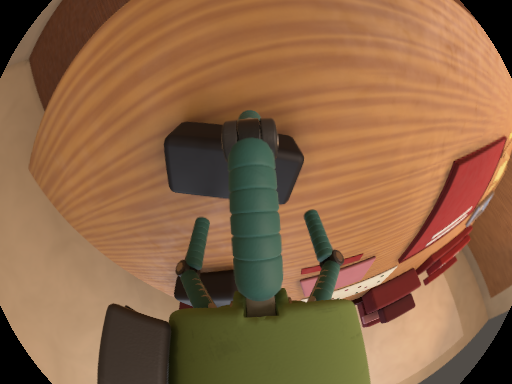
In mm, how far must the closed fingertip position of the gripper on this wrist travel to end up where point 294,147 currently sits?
52

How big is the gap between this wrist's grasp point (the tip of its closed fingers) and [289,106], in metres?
0.092

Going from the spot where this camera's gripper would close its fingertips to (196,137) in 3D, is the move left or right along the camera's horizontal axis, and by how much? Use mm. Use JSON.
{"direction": "left", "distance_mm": 45}

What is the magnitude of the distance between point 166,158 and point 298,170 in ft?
0.366

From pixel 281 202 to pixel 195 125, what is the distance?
0.109m

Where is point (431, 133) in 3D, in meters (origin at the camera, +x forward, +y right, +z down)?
(0.154, 0.284, -0.095)

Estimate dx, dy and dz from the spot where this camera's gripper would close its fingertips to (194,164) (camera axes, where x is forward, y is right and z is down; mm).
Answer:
(-4, -49, -23)

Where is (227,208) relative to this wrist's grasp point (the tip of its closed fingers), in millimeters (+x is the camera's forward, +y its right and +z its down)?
(101, -39, 22)

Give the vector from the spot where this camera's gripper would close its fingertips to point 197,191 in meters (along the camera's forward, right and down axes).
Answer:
(0.015, -0.052, -0.001)

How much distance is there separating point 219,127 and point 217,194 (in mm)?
61

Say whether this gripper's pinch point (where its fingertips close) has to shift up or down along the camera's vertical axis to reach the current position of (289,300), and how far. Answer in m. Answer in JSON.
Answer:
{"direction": "down", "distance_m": 0.032}

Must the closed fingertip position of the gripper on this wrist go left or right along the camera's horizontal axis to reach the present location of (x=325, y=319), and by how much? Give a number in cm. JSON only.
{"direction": "right", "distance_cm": 1.9}

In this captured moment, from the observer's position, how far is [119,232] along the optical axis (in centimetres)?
27.2

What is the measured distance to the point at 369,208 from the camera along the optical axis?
25.4 centimetres

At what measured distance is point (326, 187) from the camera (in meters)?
0.217

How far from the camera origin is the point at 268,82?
13.2 cm

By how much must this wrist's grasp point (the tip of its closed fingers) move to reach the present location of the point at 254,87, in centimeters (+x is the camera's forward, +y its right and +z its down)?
(0.2, 0.0, -9.7)

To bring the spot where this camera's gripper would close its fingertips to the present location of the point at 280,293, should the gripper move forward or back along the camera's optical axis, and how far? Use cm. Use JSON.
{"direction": "back", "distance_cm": 9.0}

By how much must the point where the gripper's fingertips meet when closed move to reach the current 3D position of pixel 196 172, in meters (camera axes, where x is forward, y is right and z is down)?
(0.002, -0.049, -0.017)

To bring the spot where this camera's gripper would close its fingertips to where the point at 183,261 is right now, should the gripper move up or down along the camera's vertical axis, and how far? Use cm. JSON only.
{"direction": "down", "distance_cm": 5.2}
